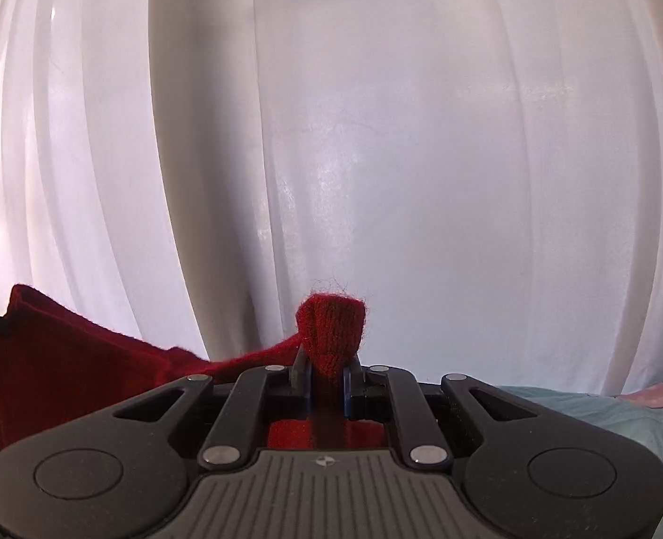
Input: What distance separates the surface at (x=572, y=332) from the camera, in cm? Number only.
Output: 37.1
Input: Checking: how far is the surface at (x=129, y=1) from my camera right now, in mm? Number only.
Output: 366
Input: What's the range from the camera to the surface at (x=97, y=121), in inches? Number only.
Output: 17.9
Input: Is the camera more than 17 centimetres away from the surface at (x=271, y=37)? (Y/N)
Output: Y
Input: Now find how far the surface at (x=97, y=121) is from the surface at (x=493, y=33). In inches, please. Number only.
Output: 23.3
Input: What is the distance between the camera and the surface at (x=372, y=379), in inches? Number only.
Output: 3.9
